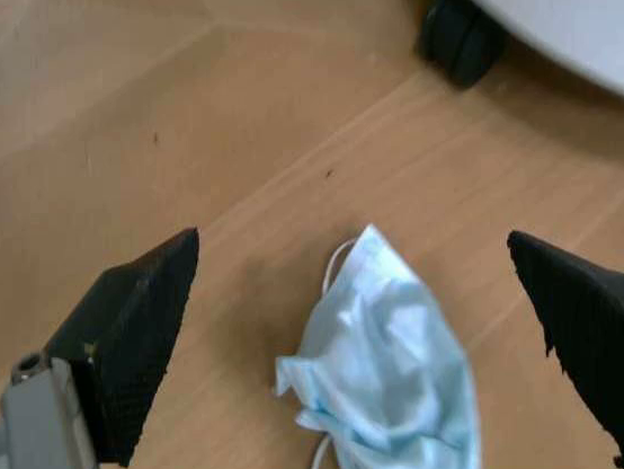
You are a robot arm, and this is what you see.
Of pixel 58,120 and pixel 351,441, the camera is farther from pixel 58,120.
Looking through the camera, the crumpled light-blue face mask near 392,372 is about 18.4cm away.
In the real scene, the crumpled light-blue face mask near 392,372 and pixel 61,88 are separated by 31.6cm, point to point.
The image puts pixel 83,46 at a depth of 32.4cm.
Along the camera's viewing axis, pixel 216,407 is 20.4cm out.
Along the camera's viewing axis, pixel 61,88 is 30.7cm out.
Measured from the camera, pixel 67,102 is 30.2cm away.
